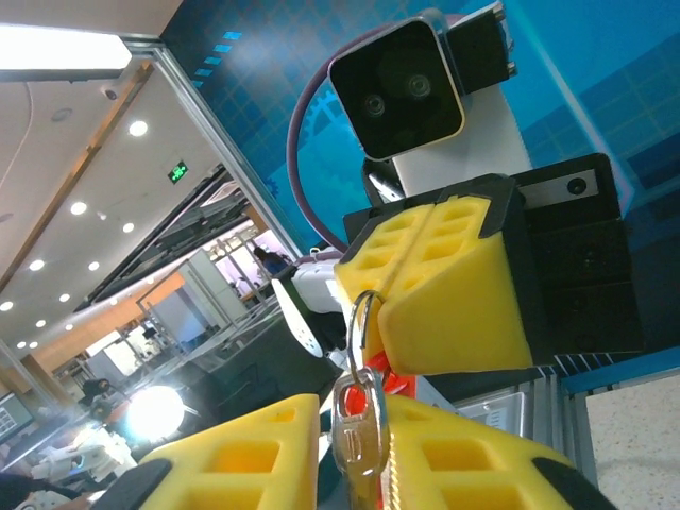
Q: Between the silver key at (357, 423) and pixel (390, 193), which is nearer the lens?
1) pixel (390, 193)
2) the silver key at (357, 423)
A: 2)
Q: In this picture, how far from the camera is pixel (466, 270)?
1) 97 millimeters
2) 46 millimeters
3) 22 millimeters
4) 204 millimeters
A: 1)
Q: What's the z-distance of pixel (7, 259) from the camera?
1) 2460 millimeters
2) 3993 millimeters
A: 2)
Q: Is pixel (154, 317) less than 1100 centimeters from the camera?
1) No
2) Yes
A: 2)
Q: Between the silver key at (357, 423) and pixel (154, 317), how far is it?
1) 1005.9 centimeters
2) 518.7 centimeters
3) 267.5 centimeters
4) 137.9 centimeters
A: 2)
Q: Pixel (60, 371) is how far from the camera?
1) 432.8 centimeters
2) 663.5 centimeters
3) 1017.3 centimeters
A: 1)
